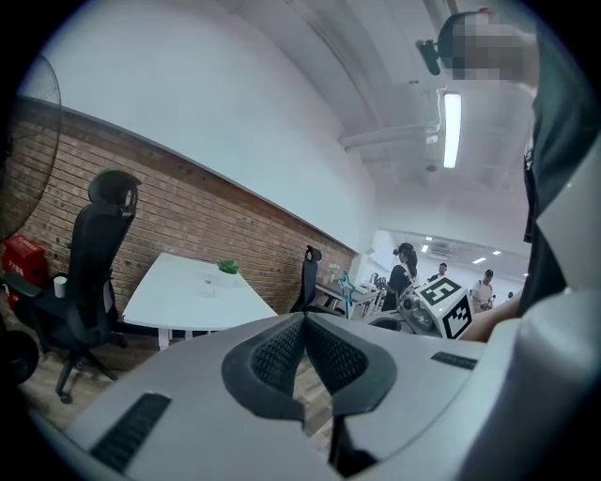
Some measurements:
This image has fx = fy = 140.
Range to the small green plant seen at (x=227, y=267) in inches?
=> 27.9 in
Distance of the spot at (x=238, y=278) from the lens in inches?
=> 38.0 in
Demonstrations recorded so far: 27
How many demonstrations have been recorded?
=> 27 demonstrations have been recorded.
Does the spot at (x=354, y=338) or the spot at (x=397, y=191) sit farther from the camera?
=> the spot at (x=397, y=191)
Depth comparison between the spot at (x=181, y=181) and the spot at (x=369, y=179): which is farther?
=> the spot at (x=369, y=179)
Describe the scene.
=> A gripper with dark textured fingers points into a bright room with a brick and white wall. A white table and black chairs stand on the left, with a large fan at the edge. Several people are on the right, near a device with black-and-white square markers.
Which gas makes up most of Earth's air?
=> Nitrogen.
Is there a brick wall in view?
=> Yes, a brick wall runs along the left side of the room.
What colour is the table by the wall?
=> The table is white.
